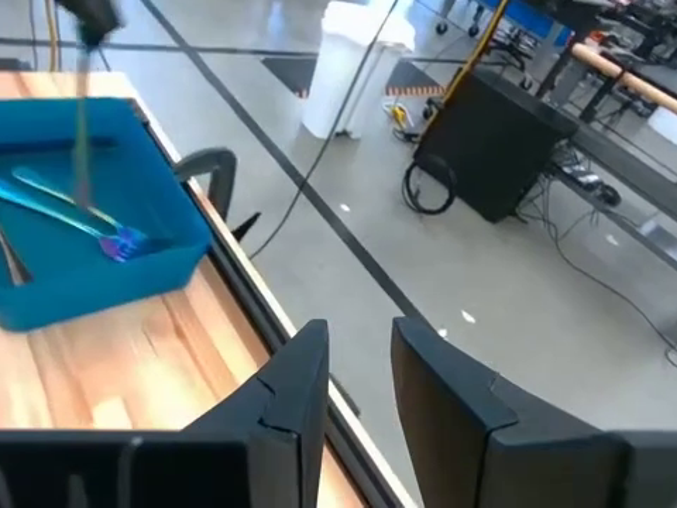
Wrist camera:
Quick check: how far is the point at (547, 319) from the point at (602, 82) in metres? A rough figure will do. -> 1.5 m.
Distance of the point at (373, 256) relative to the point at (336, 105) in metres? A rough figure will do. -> 0.9 m.
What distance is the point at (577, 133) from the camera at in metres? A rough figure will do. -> 2.2 m.
